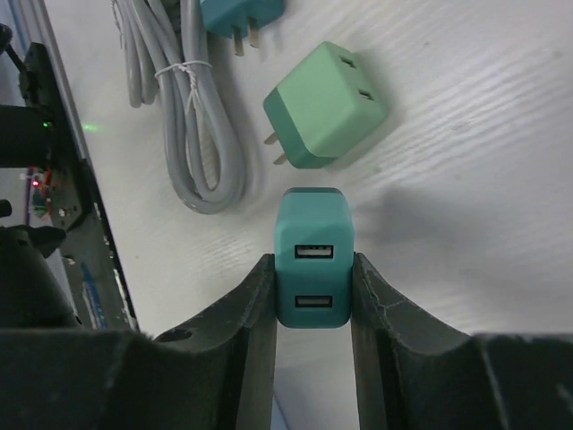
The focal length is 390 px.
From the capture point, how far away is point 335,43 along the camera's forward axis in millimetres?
191

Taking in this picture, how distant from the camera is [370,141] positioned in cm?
18.3

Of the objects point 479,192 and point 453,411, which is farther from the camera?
point 479,192

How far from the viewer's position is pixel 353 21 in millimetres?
183

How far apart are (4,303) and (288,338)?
0.462 ft

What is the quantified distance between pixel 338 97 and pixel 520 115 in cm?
7.2

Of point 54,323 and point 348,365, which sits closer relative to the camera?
point 54,323

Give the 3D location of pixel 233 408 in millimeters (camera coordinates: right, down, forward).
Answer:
(-10, 36, 72)

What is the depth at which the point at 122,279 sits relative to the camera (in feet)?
1.247

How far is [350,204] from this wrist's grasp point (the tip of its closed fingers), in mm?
55

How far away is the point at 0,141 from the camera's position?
380mm

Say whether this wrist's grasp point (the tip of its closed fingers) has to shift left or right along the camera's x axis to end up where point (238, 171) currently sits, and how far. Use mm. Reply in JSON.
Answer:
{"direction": "left", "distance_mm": 39}

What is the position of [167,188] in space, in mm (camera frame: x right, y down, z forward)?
(-91, -20, 308)

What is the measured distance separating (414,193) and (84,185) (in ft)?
1.136

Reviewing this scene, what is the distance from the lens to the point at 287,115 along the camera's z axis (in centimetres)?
18.3

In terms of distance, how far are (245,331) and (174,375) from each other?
0.109ft

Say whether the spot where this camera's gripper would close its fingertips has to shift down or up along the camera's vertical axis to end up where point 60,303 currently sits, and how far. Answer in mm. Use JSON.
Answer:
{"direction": "down", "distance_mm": 25}

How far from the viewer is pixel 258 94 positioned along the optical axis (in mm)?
231

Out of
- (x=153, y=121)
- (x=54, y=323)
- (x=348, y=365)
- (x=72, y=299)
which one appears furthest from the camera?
(x=72, y=299)

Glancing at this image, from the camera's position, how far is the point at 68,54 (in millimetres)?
404

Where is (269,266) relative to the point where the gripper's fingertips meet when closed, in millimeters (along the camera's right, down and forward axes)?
(-16, -1, -22)

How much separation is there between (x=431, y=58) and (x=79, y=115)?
360 millimetres

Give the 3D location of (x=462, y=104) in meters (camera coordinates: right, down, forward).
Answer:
(0.072, -0.045, 0.152)

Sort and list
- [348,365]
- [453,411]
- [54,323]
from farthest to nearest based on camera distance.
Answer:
1. [348,365]
2. [54,323]
3. [453,411]

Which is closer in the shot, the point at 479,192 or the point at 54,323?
the point at 479,192

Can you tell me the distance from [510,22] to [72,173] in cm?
39.4

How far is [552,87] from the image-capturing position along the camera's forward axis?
0.428 feet
